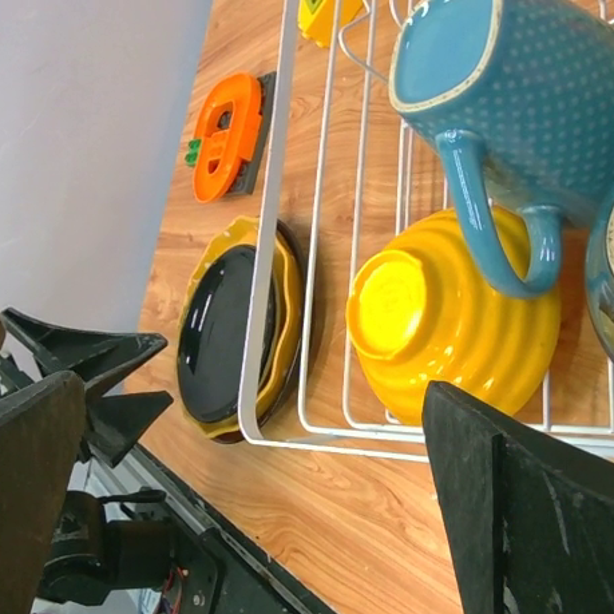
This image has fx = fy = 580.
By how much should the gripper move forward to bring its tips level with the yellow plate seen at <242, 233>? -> about 30.8 centimetres
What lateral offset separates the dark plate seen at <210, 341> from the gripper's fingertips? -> left: 5.1 centimetres
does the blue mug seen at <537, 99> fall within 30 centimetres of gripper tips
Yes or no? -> yes
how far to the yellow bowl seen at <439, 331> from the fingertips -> about 14.1 centimetres
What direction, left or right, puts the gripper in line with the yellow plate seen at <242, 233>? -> left
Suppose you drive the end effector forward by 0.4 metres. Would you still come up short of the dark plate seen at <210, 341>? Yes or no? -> no
